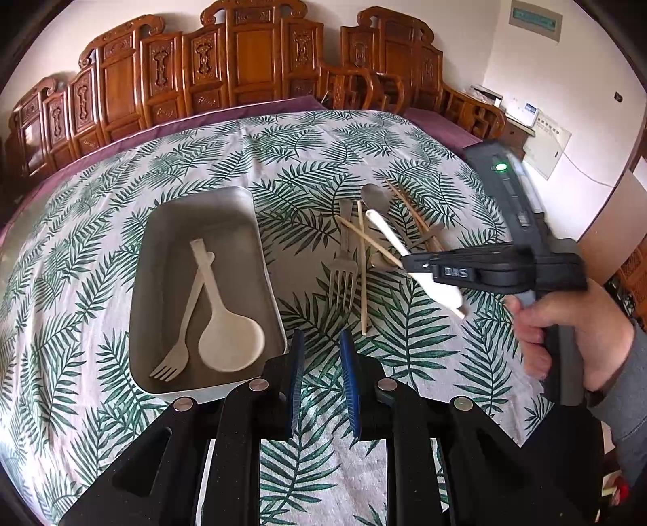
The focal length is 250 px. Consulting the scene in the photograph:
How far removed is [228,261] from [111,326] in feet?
0.523

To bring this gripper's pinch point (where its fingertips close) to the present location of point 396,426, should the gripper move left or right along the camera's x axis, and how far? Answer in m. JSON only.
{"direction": "right", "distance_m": 0.021}

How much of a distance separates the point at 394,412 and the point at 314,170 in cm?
38.5

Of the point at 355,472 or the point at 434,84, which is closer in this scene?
the point at 355,472

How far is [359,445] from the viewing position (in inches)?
6.43

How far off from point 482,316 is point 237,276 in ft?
0.912

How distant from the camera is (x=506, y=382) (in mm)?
196

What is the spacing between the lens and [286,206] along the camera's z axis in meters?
0.322

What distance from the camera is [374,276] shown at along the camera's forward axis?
0.871 feet

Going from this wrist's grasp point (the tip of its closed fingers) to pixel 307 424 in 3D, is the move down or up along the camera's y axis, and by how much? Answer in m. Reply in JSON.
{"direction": "down", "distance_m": 0.083}

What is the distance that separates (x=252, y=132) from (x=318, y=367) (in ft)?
1.671

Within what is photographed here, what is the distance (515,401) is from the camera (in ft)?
0.596

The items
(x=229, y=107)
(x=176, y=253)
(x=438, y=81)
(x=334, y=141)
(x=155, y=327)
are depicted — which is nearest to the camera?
(x=155, y=327)

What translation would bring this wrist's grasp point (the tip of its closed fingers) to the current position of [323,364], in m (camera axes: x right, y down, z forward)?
(0.001, 0.041, 0.074)

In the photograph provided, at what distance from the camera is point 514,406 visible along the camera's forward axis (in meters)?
0.179

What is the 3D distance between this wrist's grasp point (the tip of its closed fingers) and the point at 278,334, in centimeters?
9.4

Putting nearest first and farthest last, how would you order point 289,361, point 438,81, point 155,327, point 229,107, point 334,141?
point 289,361
point 155,327
point 334,141
point 229,107
point 438,81

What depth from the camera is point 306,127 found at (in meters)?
0.510

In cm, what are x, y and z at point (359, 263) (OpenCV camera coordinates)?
(4.0, -1.4, 27.4)

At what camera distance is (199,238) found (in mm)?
268

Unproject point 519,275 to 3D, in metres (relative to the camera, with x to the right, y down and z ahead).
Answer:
(0.118, 0.000, 0.116)

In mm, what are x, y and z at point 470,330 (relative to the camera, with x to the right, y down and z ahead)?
(161, 60, 233)

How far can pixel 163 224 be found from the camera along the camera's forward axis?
239mm

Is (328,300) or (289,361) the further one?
(328,300)

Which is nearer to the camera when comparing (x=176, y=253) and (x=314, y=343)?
(x=314, y=343)

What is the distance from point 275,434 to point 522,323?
18.5 centimetres

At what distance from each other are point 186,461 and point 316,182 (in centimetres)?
37.1
